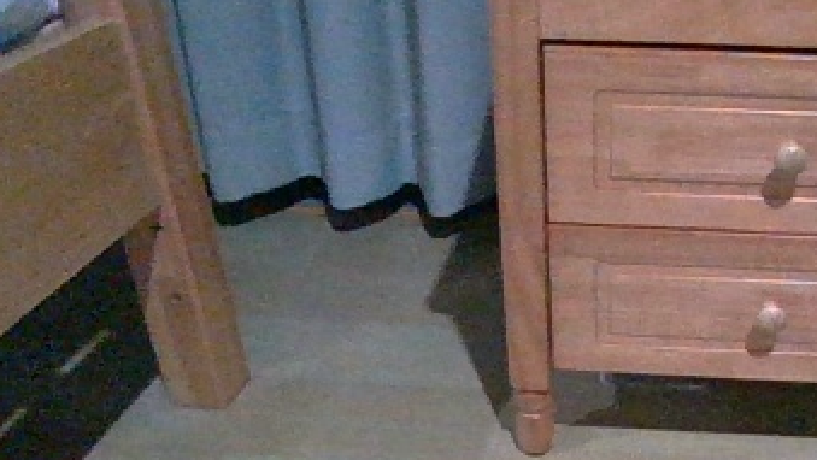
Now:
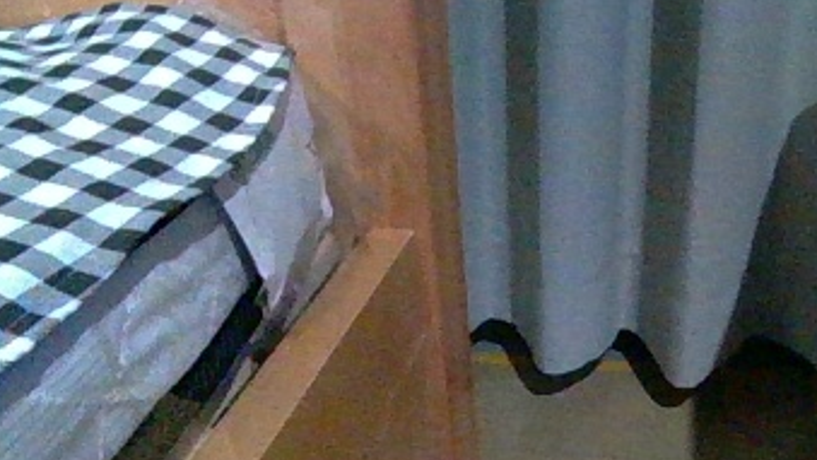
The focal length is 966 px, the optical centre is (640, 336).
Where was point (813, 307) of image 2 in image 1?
hidden
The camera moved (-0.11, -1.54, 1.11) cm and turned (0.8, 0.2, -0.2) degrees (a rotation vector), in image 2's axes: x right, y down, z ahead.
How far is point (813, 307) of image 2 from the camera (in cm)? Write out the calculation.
Match in image 1: hidden, so can't triangulate
Estimated depth ≈ 97.7 cm
